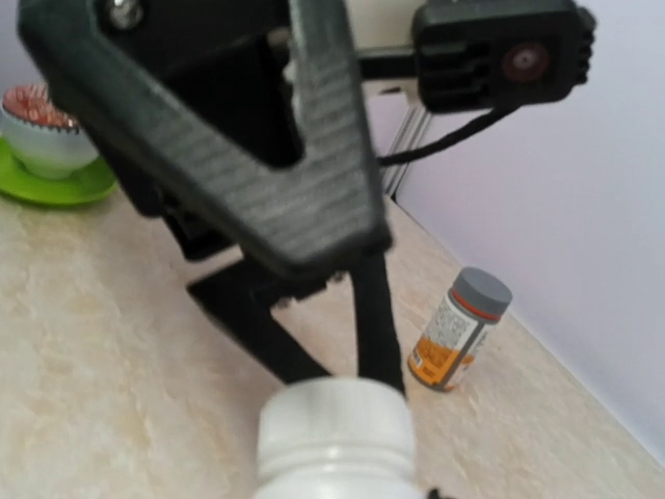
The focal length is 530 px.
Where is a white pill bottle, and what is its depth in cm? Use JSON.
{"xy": [336, 436], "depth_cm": 8.4}
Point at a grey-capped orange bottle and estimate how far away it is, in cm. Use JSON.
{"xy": [474, 306], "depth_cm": 43.2}
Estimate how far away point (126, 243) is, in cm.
47.8
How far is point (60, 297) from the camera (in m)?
0.38
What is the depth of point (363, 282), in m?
0.16
